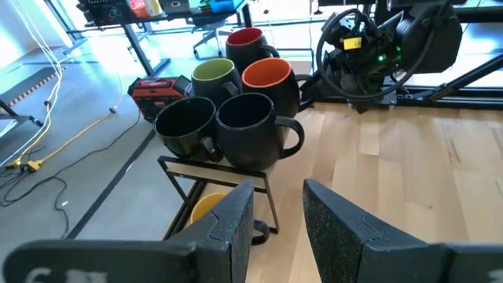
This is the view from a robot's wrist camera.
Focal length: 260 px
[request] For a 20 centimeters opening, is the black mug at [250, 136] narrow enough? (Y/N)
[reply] Y.
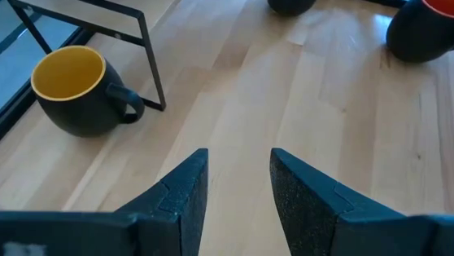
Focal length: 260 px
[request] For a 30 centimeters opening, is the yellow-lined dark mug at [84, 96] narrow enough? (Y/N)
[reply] Y.
